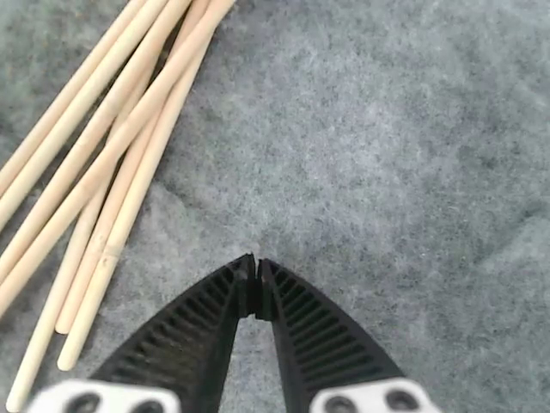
(1) What distance is pixel (466, 327) from the camera at?
1. 46 mm
2. 80 mm
3. 26 mm
4. 142 mm
Solution: 4. 142 mm
(2) Please report the distance between the lens and pixel (522, 294).
1. 276 mm
2. 75 mm
3. 144 mm
4. 39 mm
Solution: 3. 144 mm
(3) For the log: distance between pixel (466, 327) and pixel (231, 398)?
1. 297 mm
2. 88 mm
3. 546 mm
4. 162 mm
Solution: 2. 88 mm
(4) Depth to pixel (414, 181), please.
1. 147 mm
2. 288 mm
Solution: 1. 147 mm
